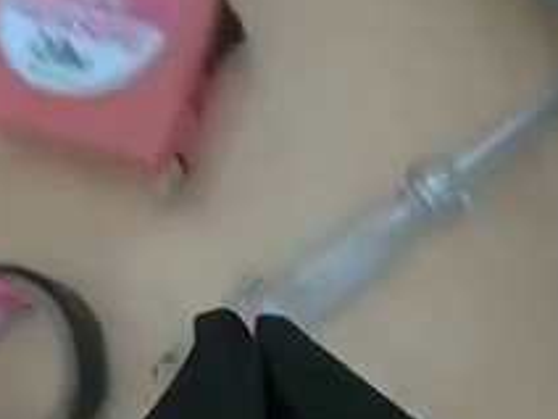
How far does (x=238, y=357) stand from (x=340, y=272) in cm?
8.1

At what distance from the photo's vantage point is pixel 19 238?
18.6 cm

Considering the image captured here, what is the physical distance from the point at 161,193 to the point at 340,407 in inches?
4.15

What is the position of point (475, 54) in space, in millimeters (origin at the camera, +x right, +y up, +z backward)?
(41, 33, -186)

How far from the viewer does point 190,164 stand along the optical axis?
18.4 centimetres

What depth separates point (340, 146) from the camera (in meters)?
0.184

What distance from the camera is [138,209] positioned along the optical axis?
0.607ft

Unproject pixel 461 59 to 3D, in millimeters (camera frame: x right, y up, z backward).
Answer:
(38, 32, -186)

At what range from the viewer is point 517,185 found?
0.178 meters

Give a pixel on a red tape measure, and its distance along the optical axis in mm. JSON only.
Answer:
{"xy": [80, 32], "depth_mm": 175}

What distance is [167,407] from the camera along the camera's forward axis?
7.8cm

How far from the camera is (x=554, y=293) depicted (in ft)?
0.563

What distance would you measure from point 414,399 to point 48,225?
3.39 inches

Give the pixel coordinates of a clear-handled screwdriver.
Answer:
(414, 206)

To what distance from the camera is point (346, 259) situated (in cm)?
17.1

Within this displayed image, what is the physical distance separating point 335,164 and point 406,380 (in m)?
0.047
